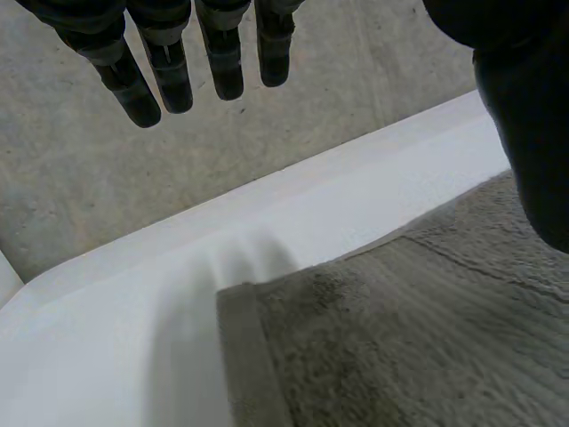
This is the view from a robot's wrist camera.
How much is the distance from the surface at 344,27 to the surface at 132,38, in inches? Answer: approximately 11.6 in
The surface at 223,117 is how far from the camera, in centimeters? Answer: approximately 49.0 cm
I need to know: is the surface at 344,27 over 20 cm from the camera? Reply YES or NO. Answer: YES
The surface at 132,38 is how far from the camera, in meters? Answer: approximately 0.434 m
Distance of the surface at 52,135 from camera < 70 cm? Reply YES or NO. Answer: YES
